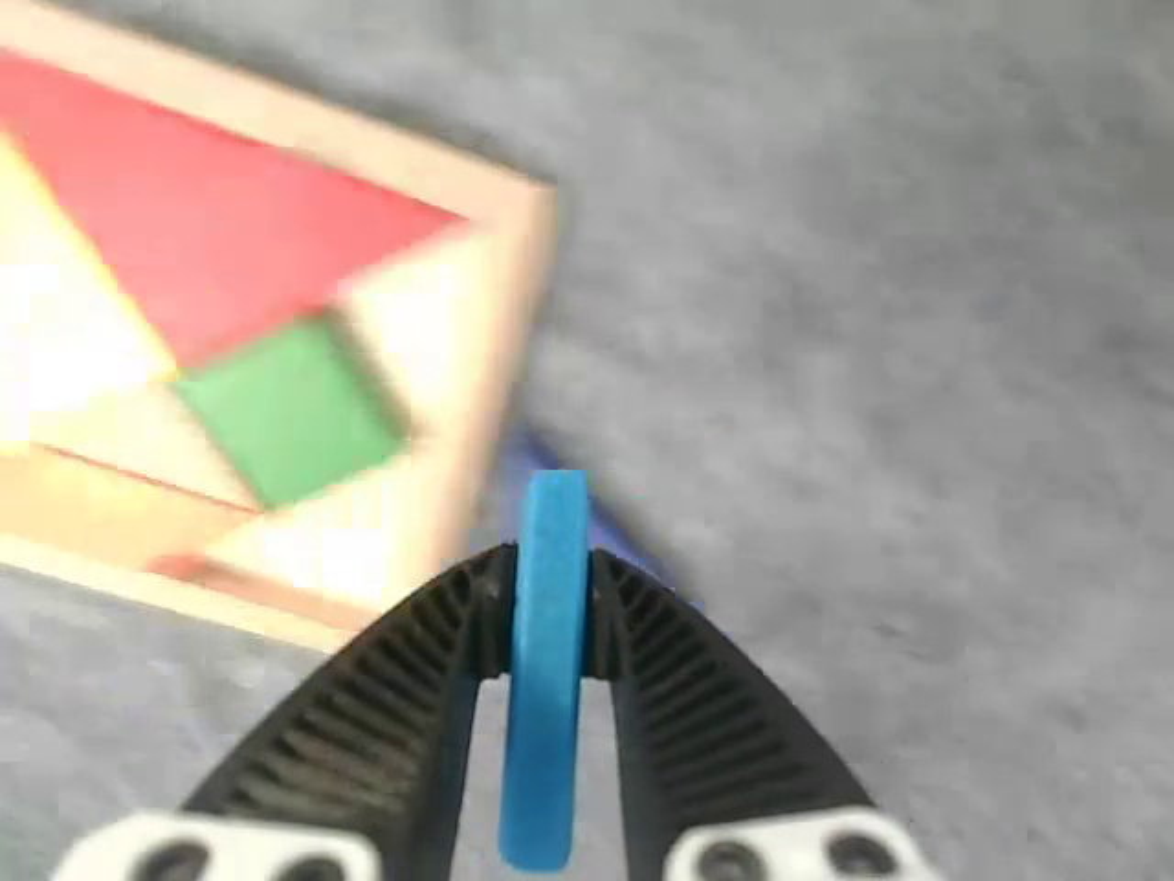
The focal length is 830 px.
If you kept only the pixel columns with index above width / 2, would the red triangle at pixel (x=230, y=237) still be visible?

no

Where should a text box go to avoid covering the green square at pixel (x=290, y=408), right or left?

right

